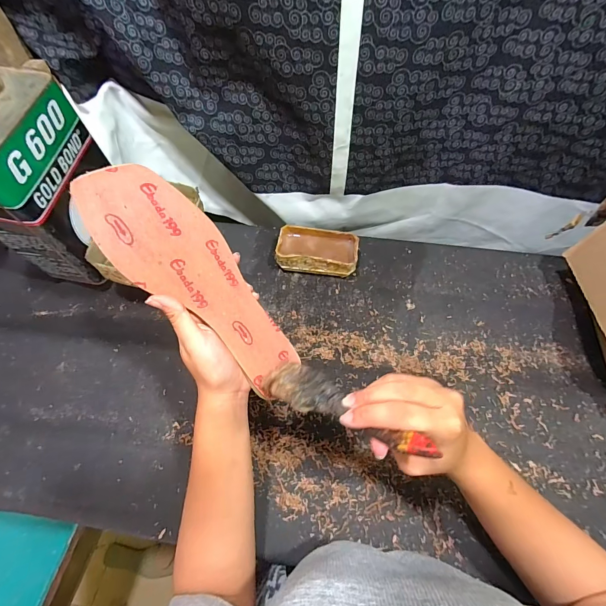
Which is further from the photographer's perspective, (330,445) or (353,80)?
(353,80)

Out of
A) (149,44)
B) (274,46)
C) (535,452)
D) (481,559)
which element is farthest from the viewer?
(149,44)

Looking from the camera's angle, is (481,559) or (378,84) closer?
(481,559)

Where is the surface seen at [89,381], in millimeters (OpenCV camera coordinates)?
(-300, 109, 466)

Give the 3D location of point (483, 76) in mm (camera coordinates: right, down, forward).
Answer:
(282, -354, 511)

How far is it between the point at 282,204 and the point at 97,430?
0.524 meters

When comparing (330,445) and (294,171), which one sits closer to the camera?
(330,445)

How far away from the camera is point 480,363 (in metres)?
0.498

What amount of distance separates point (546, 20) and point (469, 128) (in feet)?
0.538

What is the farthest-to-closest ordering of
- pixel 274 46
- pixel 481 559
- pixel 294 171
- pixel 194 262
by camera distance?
pixel 294 171
pixel 274 46
pixel 481 559
pixel 194 262

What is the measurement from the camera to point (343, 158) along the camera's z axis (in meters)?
0.601

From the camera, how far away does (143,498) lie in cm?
39.8

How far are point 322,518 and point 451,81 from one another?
64.2cm

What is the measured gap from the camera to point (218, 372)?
0.920 feet

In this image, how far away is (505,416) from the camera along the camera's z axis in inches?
17.25

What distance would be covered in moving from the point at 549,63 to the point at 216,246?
0.575 metres

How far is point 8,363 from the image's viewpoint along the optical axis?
478 millimetres

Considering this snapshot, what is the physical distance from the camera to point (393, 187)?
68.7cm

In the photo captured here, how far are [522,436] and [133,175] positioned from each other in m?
0.527

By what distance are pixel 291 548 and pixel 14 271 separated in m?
0.602

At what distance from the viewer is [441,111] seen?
555mm

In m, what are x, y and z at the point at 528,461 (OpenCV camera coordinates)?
(0.282, 0.197, 0.416)

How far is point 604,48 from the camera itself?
1.533ft
